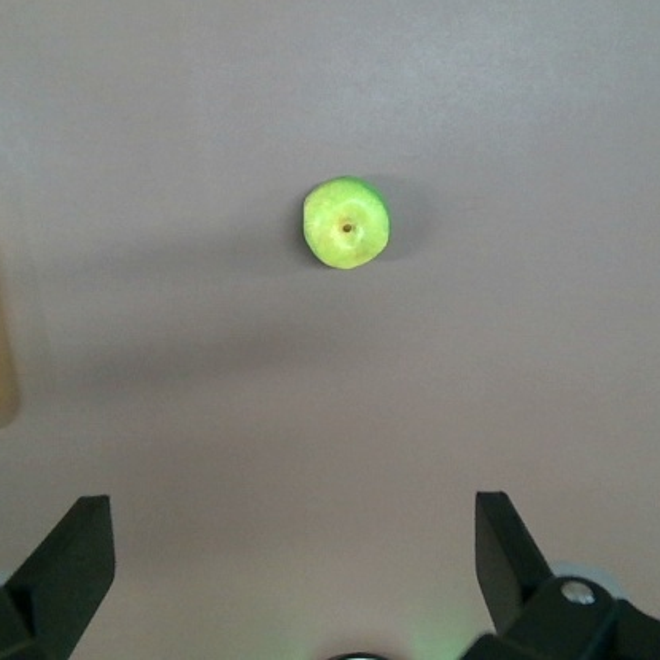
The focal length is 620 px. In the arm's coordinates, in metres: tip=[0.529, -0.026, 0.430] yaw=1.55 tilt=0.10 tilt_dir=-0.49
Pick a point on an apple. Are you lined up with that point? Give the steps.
Apple: pixel (344, 226)
Going straight down, the gripper lands at: (336, 262)
Offset right in the picture ≈ 0.007 m
Offset up in the picture ≈ 0.031 m
Picture right, in the arm's axes = (cos(yaw), sin(yaw)) = (cos(1.55), sin(1.55)) = (0.021, 1.000)
Picture up, in the arm's axes = (-sin(yaw), cos(yaw)) = (-1.000, 0.021)
Move = offset right × picture right + offset up × picture up = 0.007 × (0.021, 1.000) + 0.031 × (-1.000, 0.021) = (-0.031, 0.008) m
Target = tip + move = (0.529, -0.026) + (-0.031, 0.008) = (0.498, -0.018) m
Length of the move = √((-0.031)² + 0.008²) = 0.032 m
Lined up (within 0.02 m)? 0.032 ≥ 0.02, so no
